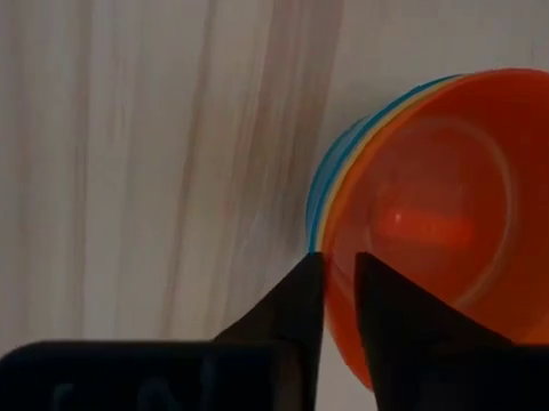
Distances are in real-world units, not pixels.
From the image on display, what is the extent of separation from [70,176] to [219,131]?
0.058 metres

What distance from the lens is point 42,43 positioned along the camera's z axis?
5.37 inches

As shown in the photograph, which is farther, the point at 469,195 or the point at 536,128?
the point at 469,195

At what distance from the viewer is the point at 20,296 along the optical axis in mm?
154

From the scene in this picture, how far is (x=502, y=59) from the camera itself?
0.151m

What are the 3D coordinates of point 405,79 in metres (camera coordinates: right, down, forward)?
(0.053, -0.051, 0.145)

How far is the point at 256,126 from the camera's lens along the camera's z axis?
152 mm

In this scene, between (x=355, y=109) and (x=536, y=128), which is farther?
(x=355, y=109)

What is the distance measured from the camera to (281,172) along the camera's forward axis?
159 millimetres

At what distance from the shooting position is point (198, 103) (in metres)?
0.148

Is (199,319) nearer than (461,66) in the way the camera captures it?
No

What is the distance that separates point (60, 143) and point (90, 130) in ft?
0.039

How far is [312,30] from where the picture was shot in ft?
0.441

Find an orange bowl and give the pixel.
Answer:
(482, 217)

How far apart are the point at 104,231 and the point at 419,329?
0.131 metres

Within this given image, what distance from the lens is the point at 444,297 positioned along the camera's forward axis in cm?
15.3

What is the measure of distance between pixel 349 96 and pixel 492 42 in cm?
6.8

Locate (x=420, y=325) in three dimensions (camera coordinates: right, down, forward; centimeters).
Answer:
(2.5, 2.1, 6.1)
